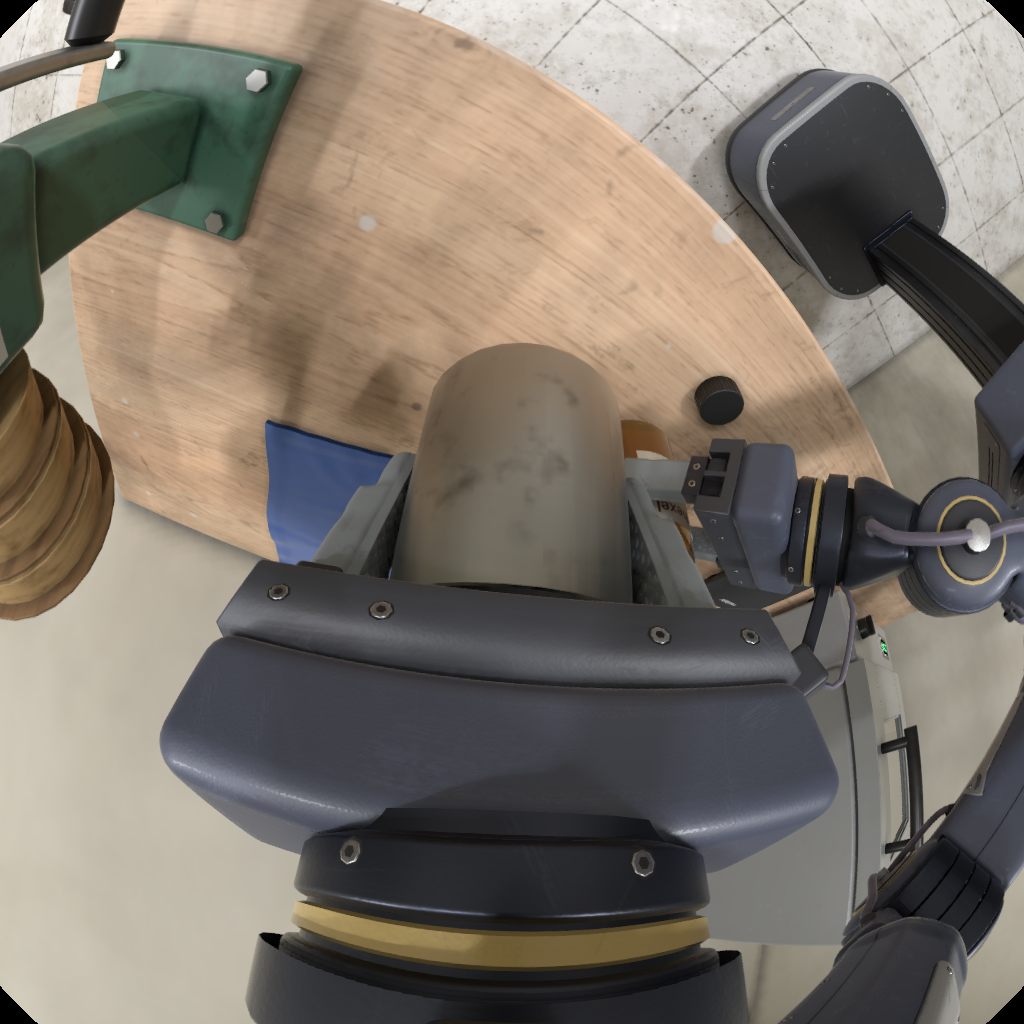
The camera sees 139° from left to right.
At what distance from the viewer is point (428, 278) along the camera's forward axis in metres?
0.213

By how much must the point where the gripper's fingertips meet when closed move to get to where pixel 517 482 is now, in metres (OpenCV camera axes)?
(-0.001, 0.002, -0.058)

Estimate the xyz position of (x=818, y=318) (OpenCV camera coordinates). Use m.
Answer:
(0.969, -0.612, 0.984)

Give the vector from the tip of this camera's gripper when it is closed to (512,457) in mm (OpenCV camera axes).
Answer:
(-2, -4, -54)

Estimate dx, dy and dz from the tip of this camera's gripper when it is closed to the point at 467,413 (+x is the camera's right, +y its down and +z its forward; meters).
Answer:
(-0.015, -0.019, -0.042)

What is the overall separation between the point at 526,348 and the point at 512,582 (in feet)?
0.259

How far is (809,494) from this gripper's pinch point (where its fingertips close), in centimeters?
15.7

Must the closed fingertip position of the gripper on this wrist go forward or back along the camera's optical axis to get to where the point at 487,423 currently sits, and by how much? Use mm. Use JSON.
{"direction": "back", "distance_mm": 47}

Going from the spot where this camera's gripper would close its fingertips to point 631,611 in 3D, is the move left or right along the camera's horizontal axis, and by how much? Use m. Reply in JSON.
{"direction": "right", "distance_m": 0.021}

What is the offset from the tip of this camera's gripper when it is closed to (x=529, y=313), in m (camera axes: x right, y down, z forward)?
(0.008, -0.108, 0.067)

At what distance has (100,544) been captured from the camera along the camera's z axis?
0.151 meters

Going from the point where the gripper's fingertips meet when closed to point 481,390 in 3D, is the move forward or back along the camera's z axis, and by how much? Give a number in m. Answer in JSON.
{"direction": "back", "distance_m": 0.039}

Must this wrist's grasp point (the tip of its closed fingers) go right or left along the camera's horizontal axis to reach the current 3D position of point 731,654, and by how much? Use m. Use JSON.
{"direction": "right", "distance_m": 0.039}

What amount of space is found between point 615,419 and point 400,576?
0.287ft

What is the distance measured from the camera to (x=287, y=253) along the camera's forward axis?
0.630 ft

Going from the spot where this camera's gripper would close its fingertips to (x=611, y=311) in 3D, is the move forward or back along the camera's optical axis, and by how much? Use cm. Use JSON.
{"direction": "forward", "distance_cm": 6.2}

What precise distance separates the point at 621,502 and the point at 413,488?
0.063m

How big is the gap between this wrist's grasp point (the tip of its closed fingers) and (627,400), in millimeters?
158

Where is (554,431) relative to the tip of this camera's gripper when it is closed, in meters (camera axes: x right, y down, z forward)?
(0.010, -0.013, -0.048)

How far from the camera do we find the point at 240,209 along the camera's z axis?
0.153m
